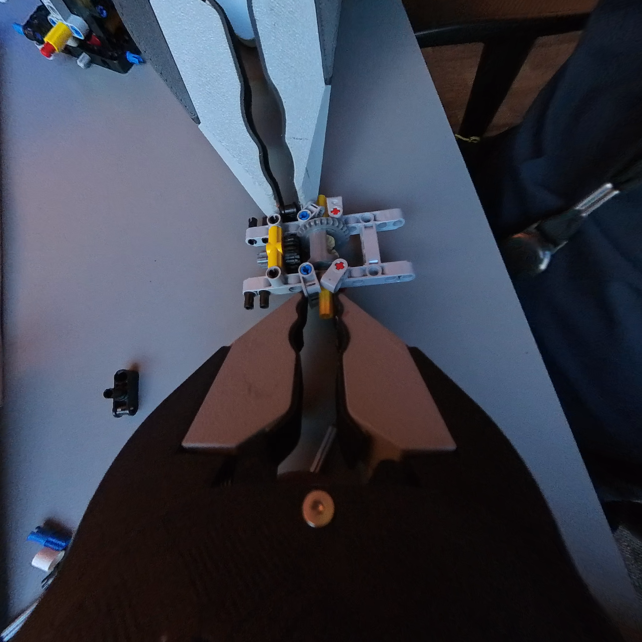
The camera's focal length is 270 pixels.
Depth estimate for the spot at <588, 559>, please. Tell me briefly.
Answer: 0.126 meters from the camera.
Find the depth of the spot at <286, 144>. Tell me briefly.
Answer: 0.128 meters, roughly.
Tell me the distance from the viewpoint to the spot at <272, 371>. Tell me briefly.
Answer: It's roughly 0.084 meters from the lens.
